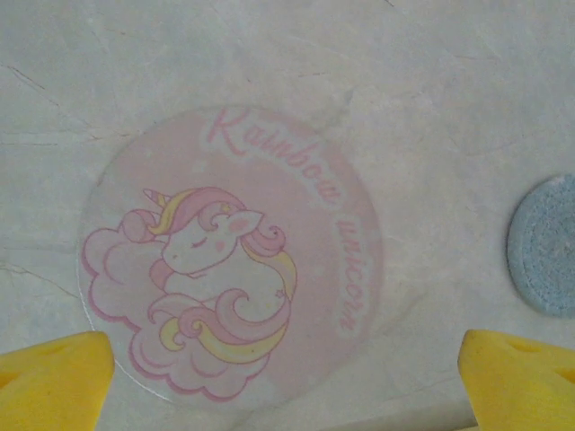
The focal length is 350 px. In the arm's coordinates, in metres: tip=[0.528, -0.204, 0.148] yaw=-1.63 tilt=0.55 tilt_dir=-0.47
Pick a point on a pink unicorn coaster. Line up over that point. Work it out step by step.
Pink unicorn coaster: pixel (232, 301)
Where the gripper would land: (235, 285)
Gap right in the picture ≈ -0.002 m
Gap up in the picture ≈ -0.009 m
Picture right, in the arm's axes = (cos(yaw), sin(yaw)) = (cos(-1.63), sin(-1.63)) = (-0.059, -0.998)
Picture up, in the arm's axes = (-sin(yaw), cos(yaw)) = (0.998, -0.059)
Move = gap right × picture right + gap up × picture up = -0.002 × (-0.059, -0.998) + (-0.009) × (0.998, -0.059) = (-0.009, 0.003) m
New position = tip + move = (0.528, -0.204) + (-0.009, 0.003) = (0.519, -0.201) m
Distance to move = √((-0.009)² + 0.003²) = 0.009 m
Lined up to begin with (within 0.02 m)? 0.009 < 0.02, so yes
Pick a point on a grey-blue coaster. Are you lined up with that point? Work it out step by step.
Grey-blue coaster: pixel (548, 244)
Where the gripper would land: (235, 285)
Gap right in the picture ≈ 0.225 m
Gap up in the picture ≈ 0.021 m
Picture right, in the arm's axes = (cos(yaw), sin(yaw)) = (cos(-1.63), sin(-1.63)) = (-0.059, -0.998)
Picture up, in the arm's axes = (-sin(yaw), cos(yaw)) = (0.998, -0.059)
Move = gap right × picture right + gap up × picture up = 0.225 × (-0.059, -0.998) + 0.021 × (0.998, -0.059) = (0.008, -0.226) m
New position = tip + move = (0.528, -0.204) + (0.008, -0.226) = (0.536, -0.430) m
Distance to move = √(0.008² + (-0.226)²) = 0.226 m
Lined up (within 0.02 m)? 0.226 ≥ 0.02, so no
